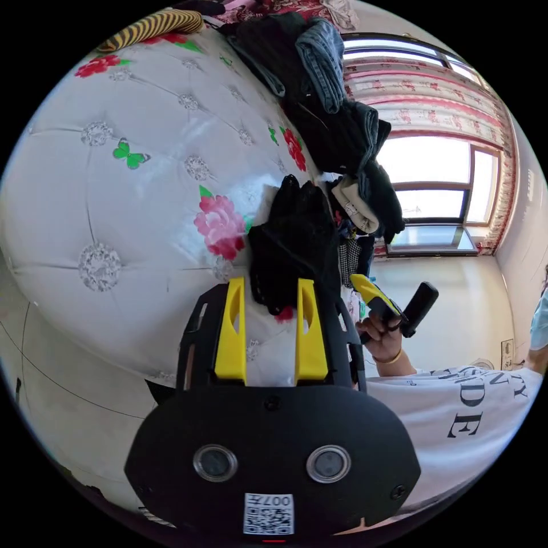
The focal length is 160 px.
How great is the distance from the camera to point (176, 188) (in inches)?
4.97

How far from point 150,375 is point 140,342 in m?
0.036

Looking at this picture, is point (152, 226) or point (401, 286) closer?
point (152, 226)

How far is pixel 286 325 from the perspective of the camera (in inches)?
11.66

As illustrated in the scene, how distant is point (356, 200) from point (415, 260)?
6.565 ft

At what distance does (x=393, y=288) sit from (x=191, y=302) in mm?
2372

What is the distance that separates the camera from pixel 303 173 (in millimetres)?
420

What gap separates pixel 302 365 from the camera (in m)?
0.065

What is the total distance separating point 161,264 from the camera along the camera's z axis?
0.388ft

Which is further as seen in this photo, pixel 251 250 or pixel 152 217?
pixel 251 250

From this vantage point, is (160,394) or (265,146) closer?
(160,394)

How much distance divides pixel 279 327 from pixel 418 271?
241.1cm

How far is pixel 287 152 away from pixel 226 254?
35.2 cm

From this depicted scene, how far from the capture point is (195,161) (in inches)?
5.51

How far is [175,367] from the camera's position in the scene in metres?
0.124

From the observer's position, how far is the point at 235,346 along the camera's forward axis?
7.2 centimetres

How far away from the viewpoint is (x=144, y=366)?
99 millimetres

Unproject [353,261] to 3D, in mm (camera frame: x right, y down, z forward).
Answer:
(405, -96, 783)

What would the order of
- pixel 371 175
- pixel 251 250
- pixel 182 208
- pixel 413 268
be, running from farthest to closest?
pixel 413 268
pixel 371 175
pixel 251 250
pixel 182 208

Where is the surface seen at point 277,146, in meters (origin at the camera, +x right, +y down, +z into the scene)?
(0.003, -0.304, 0.296)

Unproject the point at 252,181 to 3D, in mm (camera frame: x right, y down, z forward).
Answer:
(-37, -155, 226)

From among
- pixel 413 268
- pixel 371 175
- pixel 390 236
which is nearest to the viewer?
pixel 371 175

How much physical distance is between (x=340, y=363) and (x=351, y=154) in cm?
71.0
